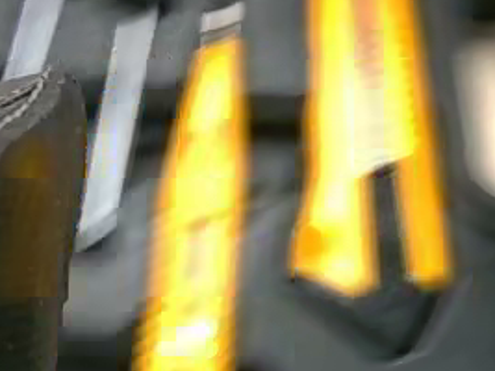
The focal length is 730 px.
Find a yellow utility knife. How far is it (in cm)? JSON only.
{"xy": [186, 351], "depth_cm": 17.2}
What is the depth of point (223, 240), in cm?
19.1
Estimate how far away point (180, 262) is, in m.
0.186
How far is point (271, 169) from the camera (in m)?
0.206
